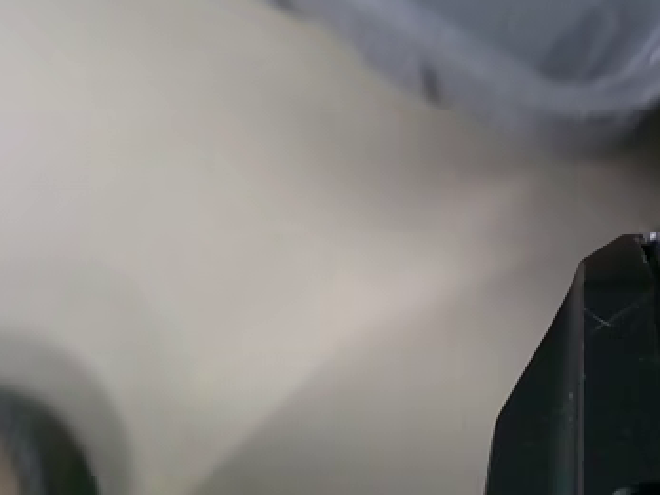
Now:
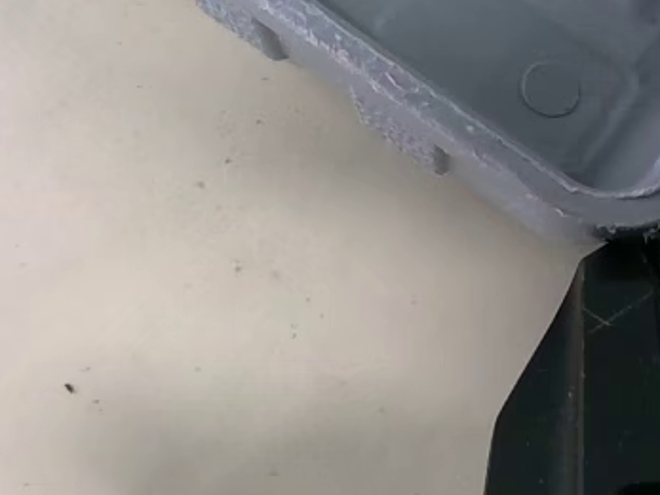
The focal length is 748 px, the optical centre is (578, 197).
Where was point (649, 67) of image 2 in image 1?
moved
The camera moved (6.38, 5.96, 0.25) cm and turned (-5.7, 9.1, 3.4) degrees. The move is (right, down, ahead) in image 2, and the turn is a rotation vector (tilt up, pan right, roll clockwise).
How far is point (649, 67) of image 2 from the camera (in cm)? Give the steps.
In image 1: it moved, so can't triangulate
Depth ~ 10.8 cm
